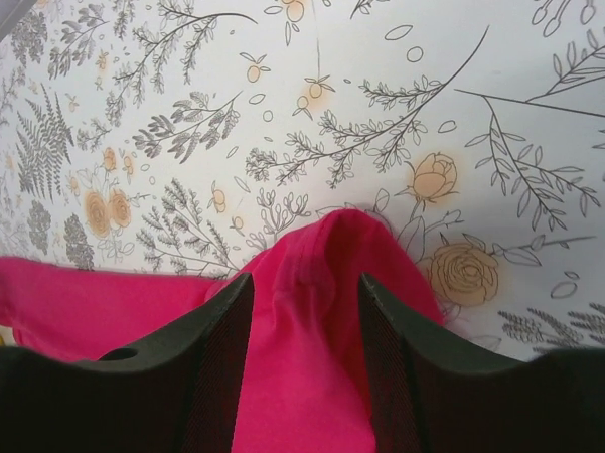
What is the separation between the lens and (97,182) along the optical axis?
1.064ft

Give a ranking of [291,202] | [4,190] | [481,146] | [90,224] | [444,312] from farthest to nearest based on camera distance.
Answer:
1. [4,190]
2. [90,224]
3. [291,202]
4. [444,312]
5. [481,146]

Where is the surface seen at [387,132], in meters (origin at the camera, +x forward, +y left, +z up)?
(0.163, -0.035, 0.039)

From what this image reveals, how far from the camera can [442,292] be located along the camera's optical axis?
0.16 meters

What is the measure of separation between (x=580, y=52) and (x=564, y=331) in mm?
92

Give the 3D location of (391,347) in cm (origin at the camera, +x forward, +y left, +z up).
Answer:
(8.8, -2.0, -2.7)

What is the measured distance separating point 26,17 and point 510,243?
0.42 m

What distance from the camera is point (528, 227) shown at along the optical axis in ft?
0.45

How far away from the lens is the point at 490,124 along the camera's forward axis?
0.453 ft

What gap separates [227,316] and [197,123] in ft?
0.53

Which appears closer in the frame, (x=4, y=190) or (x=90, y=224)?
(x=90, y=224)

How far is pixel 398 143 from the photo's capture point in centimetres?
16.1

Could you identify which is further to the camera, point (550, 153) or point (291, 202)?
point (291, 202)

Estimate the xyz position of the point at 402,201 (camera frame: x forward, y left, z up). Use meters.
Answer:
(0.164, -0.042, 0.010)

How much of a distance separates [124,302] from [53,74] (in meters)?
0.20

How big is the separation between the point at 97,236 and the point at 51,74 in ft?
0.47

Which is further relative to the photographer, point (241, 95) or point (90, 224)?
point (90, 224)

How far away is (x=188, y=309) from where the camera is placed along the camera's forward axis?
268mm

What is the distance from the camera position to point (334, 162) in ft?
0.59

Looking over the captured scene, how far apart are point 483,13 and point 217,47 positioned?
13.5cm

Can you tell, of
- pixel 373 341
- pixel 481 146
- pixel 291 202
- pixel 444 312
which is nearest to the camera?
pixel 373 341

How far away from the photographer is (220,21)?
0.21 m

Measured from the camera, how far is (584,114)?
0.398 ft
